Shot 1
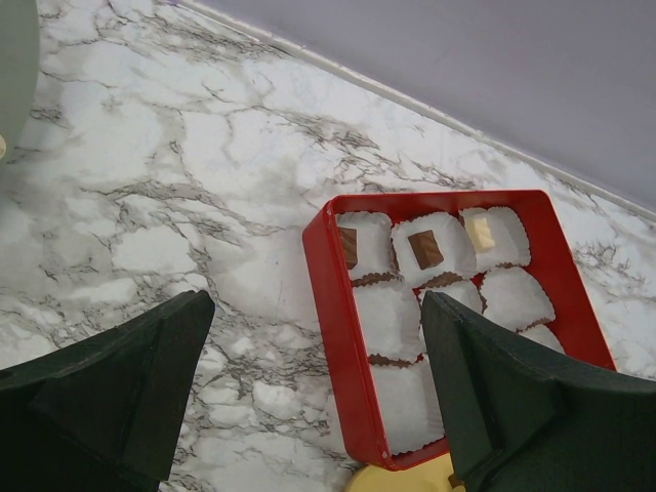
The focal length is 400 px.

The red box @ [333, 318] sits 0.310 m from the camera.
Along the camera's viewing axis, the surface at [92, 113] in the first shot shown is 0.324 m out.
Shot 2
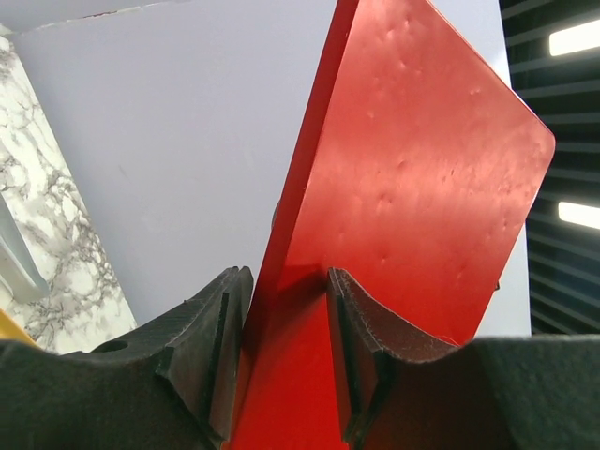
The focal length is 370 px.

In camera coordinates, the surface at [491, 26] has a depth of 0.786 m.
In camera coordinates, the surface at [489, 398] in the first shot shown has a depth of 0.089 m.
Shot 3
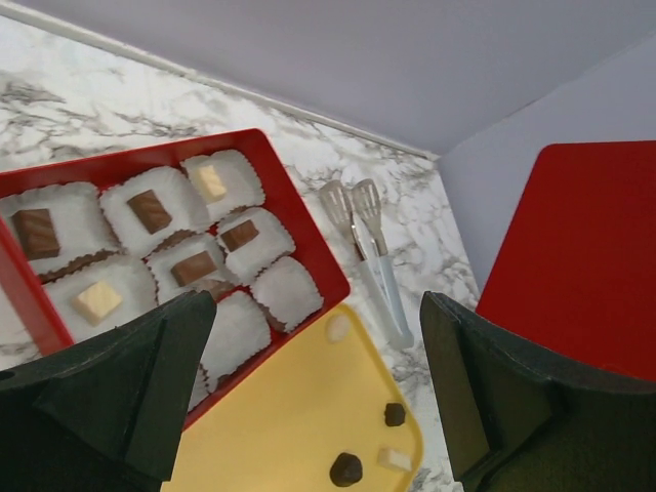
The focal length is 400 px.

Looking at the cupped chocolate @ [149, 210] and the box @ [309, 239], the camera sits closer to the cupped chocolate.
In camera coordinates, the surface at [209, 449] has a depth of 0.325 m.
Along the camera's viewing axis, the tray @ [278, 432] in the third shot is 0.373 m out.
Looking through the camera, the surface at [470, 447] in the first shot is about 0.101 m away.
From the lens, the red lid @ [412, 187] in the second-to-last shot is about 0.164 m away.
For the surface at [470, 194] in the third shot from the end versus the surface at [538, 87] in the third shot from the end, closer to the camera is the surface at [470, 194] in the third shot from the end.
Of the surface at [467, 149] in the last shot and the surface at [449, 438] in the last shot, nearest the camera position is the surface at [449, 438] in the last shot.
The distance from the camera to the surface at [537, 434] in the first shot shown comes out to 0.069 m.
